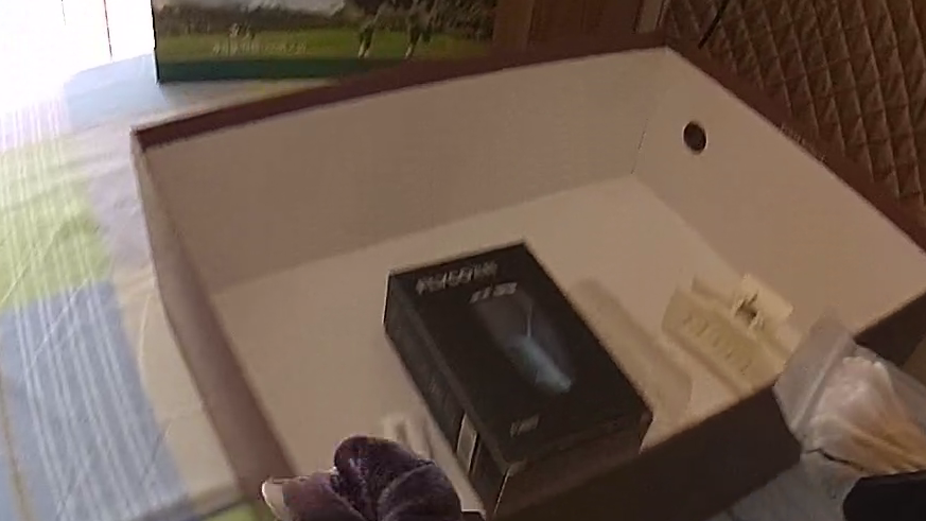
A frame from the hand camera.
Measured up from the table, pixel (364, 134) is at 86 millimeters.
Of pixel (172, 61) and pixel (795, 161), pixel (172, 61) is lower.
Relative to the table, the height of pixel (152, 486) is 0 millimeters.
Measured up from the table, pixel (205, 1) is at 74 millimeters.
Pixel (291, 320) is 0 millimeters above the table.
